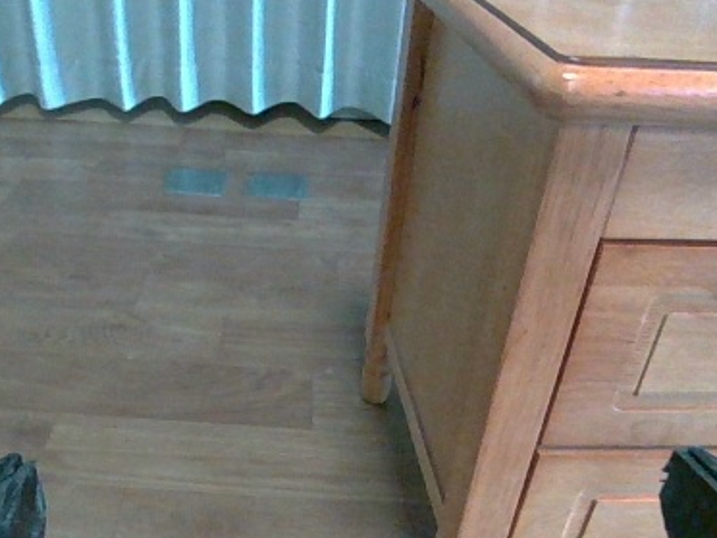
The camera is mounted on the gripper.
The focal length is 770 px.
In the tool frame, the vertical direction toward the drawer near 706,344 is down.
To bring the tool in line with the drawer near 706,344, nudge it right.
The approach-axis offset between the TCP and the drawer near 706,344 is 12.5 inches.
